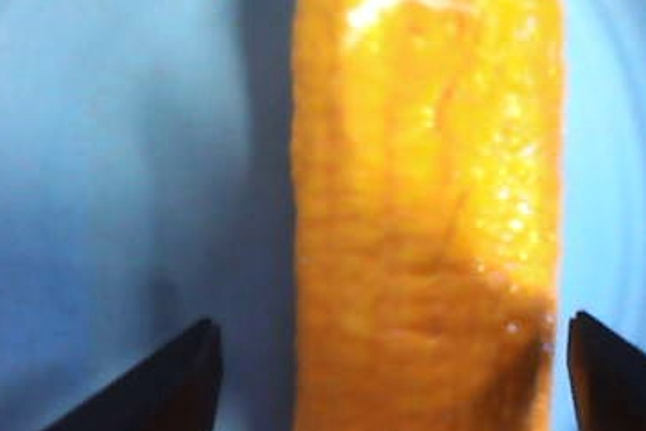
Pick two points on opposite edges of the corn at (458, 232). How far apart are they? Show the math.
Real size ≈ 4.3 cm
Endpoints: (296, 232), (558, 232)
Apparent size = 558 - 296 = 262 px
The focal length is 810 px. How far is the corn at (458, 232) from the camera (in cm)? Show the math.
Distance = focal length · real size / apparent size = 810 · 4.3 / 262 = 13.3 cm
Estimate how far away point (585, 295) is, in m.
0.205
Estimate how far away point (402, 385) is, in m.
0.125
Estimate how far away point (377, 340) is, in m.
0.126
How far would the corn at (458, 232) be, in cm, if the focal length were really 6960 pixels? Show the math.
Distance = focal length · real size / apparent size = 6960 · 4.3 / 262 = 114.2 cm
